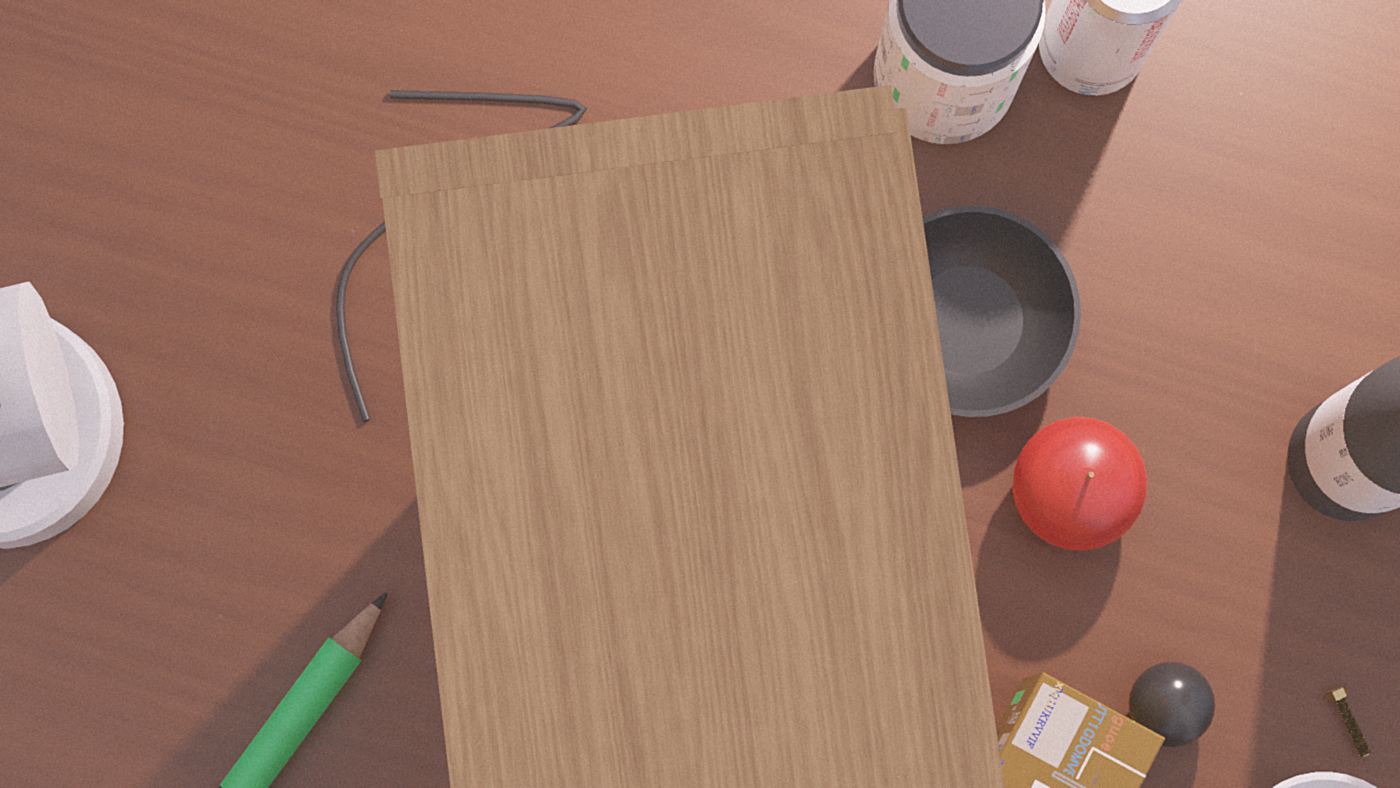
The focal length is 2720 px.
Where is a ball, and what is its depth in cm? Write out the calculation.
Location: (1173, 702)
Opposite edges: (1140, 674), (1206, 730)
Size in the image = sqrt((1206 - 1140)^2 + (730 - 674)^2) = 87 px
Actual size ≈ 3.9 cm
Depth = focal length * actual size / size in the image = 2720 * 3.9 / 87 = 121.9 cm
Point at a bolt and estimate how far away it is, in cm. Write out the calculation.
Location: (1348, 718)
Opposite edges: (1335, 689), (1367, 754)
Size in the image = sqrt((1367 - 1335)^2 + (754 - 689)^2) = 72 px
Actual size ≈ 3.4 cm
Depth = focal length * actual size / size in the image = 2720 * 3.4 / 72 = 128.4 cm
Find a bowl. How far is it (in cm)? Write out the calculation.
Location: (999, 308)
Opposite edges: (993, 208), (1022, 405)
Size in the image = sqrt((1022 - 993)^2 + (405 - 208)^2) = 199 px
Actual size ≈ 9.5 cm
Depth = focal length * actual size / size in the image = 2720 * 9.5 / 199 = 129.8 cm
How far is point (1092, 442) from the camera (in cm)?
125.4
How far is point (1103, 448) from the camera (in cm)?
125.3
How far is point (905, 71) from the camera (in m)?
1.235
